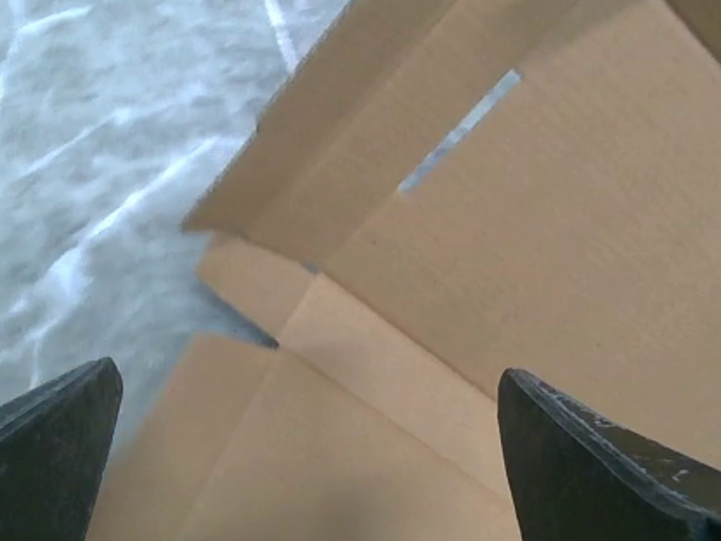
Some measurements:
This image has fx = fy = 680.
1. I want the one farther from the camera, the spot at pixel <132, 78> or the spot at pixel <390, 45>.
the spot at pixel <132, 78>
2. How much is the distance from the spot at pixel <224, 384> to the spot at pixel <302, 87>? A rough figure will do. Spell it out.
ten centimetres
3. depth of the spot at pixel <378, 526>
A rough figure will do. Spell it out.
twenty-three centimetres
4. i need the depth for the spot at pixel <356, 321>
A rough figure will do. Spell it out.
twenty-four centimetres
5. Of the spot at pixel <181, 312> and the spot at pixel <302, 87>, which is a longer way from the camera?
the spot at pixel <181, 312>
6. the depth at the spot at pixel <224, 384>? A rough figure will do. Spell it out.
twenty-two centimetres
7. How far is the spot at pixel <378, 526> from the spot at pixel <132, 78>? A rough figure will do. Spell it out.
nineteen centimetres
